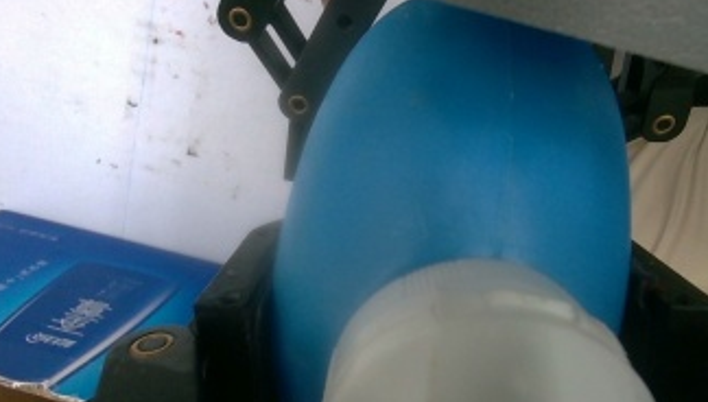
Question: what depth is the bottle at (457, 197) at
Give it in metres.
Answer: Looks like 0.069 m.

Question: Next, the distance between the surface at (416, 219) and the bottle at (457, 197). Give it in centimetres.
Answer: Somewhere around 0.7 cm.

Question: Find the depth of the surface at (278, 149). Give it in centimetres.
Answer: 34.7 cm.

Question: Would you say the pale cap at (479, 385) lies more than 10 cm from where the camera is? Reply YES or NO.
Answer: NO.

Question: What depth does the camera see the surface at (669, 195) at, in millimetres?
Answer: Roughly 477 mm.

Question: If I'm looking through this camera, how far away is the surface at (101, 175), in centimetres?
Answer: The camera is 35.9 cm from the surface at (101, 175).

